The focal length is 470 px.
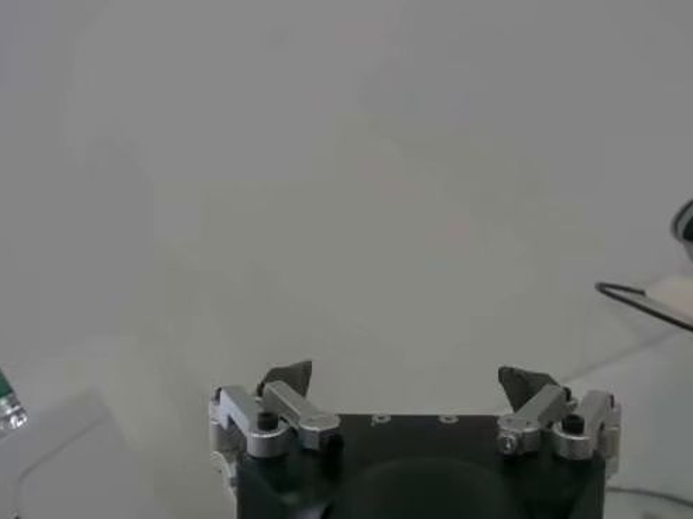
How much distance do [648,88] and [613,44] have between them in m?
0.072

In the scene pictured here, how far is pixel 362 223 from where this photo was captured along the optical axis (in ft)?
2.130

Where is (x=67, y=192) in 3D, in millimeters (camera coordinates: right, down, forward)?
(-402, -97, 699)

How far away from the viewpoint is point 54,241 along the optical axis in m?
0.715

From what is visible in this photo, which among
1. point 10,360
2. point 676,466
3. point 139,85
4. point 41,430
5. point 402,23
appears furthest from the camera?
point 10,360

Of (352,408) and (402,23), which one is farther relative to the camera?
(352,408)

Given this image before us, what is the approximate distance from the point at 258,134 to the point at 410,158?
0.687 feet

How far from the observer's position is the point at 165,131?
66.5 cm

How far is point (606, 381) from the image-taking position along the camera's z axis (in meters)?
0.617

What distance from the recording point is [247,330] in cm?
70.3

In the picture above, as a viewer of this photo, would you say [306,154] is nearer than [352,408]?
Yes

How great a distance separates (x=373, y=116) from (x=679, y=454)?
52.3cm

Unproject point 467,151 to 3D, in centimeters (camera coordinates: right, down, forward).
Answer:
(16.3, -14.4, 61.1)

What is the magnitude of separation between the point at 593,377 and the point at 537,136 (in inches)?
13.76

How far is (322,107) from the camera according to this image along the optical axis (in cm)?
62.8

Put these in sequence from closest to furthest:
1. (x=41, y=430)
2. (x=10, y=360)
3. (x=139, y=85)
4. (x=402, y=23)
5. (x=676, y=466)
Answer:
1. (x=676, y=466)
2. (x=41, y=430)
3. (x=402, y=23)
4. (x=139, y=85)
5. (x=10, y=360)

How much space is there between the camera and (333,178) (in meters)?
0.643

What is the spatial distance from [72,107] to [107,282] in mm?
252

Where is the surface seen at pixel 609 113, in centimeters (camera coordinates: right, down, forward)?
(34.1, -19.0, 57.6)

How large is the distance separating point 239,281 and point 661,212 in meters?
0.594

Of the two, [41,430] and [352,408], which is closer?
[41,430]

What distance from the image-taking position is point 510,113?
594mm

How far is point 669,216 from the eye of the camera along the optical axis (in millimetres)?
590
